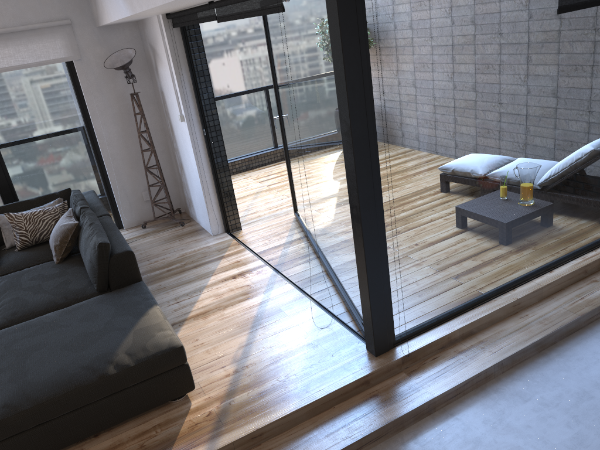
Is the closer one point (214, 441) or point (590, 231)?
point (214, 441)

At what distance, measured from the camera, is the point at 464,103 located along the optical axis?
9.38ft

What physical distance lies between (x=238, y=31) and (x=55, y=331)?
40.4 m

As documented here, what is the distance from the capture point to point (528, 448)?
99.9 inches

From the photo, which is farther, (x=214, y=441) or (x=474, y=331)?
(x=474, y=331)

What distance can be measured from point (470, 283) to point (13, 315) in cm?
298

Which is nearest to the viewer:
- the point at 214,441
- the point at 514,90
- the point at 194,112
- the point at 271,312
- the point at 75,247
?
the point at 214,441

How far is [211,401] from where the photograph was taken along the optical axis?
2.89 metres

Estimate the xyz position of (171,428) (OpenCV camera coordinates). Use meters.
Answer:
(-0.68, 1.03, 2.75)

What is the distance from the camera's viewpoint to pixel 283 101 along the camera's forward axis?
4607 mm

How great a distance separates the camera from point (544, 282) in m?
3.51

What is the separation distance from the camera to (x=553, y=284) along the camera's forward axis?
351 cm

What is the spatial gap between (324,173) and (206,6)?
137 cm

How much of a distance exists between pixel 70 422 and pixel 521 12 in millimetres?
3249

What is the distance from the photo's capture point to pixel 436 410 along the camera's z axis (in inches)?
112

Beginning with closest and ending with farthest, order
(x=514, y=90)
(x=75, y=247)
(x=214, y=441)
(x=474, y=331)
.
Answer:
1. (x=214, y=441)
2. (x=514, y=90)
3. (x=474, y=331)
4. (x=75, y=247)

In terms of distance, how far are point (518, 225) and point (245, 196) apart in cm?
359

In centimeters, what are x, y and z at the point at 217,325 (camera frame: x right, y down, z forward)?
(-58, 64, 362)

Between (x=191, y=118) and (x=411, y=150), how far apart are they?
259 centimetres

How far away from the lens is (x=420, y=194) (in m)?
2.89

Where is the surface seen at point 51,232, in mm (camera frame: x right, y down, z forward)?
(-2159, -6, 4510)

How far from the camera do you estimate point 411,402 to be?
2801mm

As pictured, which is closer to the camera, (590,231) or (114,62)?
(590,231)
